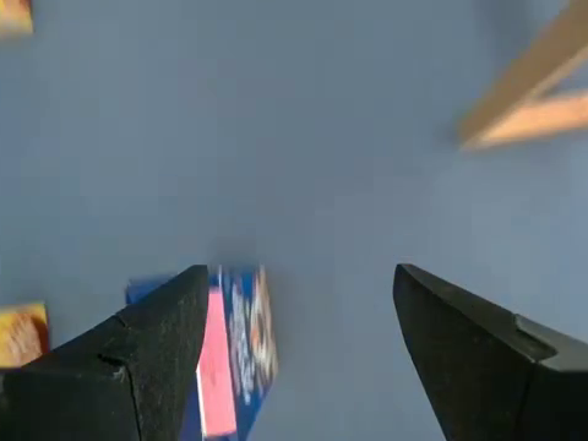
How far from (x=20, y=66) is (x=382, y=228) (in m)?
0.314

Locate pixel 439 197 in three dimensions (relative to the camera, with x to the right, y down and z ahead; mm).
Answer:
(101, -16, 282)

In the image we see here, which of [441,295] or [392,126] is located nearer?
[441,295]

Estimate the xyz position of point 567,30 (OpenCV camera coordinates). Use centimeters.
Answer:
(10.9, -7.6, 16.2)

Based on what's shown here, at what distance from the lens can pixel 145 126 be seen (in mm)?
298

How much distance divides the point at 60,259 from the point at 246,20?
0.762 ft

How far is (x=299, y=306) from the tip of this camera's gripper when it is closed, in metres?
0.179

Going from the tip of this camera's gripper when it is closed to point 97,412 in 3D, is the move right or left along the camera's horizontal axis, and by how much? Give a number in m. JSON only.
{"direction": "left", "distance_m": 0.030}

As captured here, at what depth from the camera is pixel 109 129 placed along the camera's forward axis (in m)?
0.300

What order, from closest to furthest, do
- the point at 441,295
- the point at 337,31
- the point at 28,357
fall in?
the point at 441,295 → the point at 28,357 → the point at 337,31

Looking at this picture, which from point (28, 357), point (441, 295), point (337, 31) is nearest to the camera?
point (441, 295)

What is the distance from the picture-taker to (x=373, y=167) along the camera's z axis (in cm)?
28.6

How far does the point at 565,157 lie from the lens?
27.7cm

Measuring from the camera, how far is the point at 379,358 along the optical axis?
27.8cm

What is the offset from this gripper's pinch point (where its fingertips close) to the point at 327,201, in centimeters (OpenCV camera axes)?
(1.9, -3.1, 17.7)

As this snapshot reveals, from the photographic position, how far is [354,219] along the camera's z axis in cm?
28.5

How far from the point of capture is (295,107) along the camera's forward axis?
0.293 m

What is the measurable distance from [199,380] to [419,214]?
19.1 centimetres

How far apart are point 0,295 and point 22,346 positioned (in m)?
0.070

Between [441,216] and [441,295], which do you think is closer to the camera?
[441,295]

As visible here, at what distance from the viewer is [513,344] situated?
0.065 m

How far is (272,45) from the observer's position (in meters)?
0.296

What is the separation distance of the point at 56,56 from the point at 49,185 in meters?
0.104

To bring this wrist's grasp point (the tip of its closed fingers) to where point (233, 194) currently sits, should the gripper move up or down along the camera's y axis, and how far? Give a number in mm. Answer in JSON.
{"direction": "up", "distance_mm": 37}

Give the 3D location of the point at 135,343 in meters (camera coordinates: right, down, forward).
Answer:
(-0.026, 0.020, 0.063)

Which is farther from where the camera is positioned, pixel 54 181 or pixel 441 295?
pixel 54 181

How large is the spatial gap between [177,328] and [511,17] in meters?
0.321
